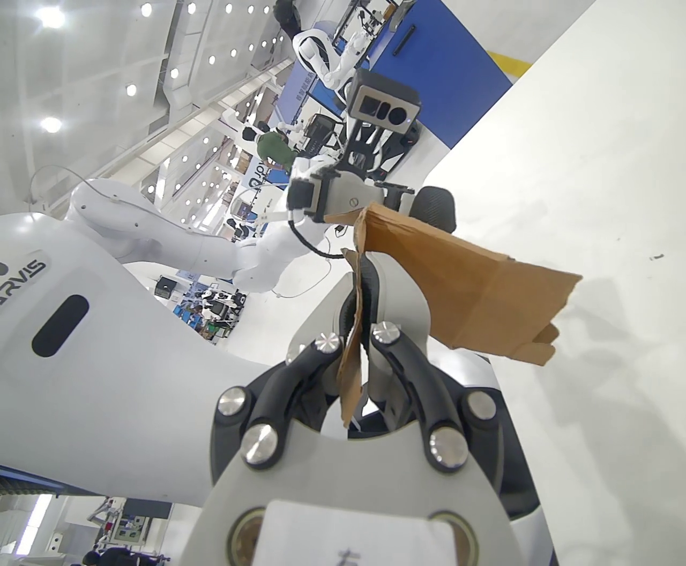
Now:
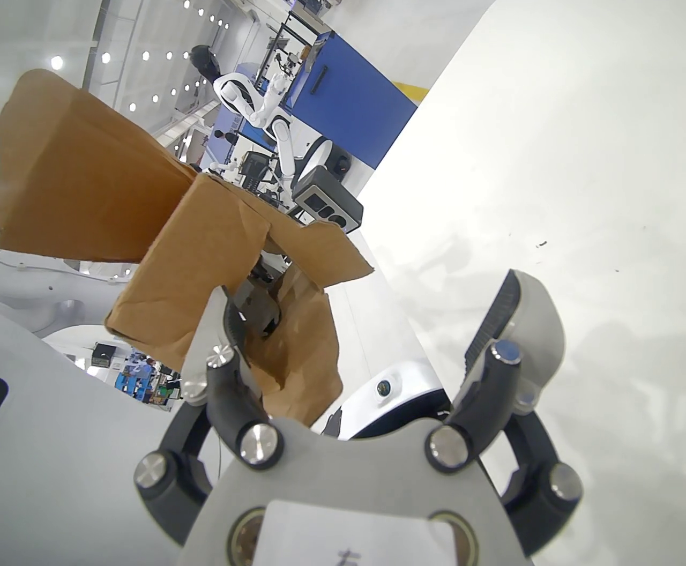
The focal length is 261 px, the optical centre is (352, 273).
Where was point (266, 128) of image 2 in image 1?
[338, 90]
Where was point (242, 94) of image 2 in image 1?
[320, 52]
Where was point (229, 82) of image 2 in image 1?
[308, 39]
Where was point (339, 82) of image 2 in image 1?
[427, 45]
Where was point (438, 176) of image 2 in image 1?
[536, 159]
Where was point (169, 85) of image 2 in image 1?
[248, 40]
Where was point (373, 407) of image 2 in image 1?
hidden
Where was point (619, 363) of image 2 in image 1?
out of view
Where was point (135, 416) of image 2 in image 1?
[195, 350]
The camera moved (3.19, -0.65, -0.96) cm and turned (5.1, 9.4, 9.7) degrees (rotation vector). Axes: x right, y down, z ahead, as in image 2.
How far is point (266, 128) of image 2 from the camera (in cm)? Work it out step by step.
Same point in image 1: (338, 90)
Lens distortion: small
Corrected for the turn = (338, 90) rotated by (-5.1, -9.4, -9.7) degrees = (268, 126)
Shift in x = 268 - 266 = 2 px, too small to triangulate
Depth ~ 211.2 cm
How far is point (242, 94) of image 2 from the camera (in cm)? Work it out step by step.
Same point in image 1: (320, 52)
Lens distortion: too large to triangulate
Depth ~ 197.7 cm
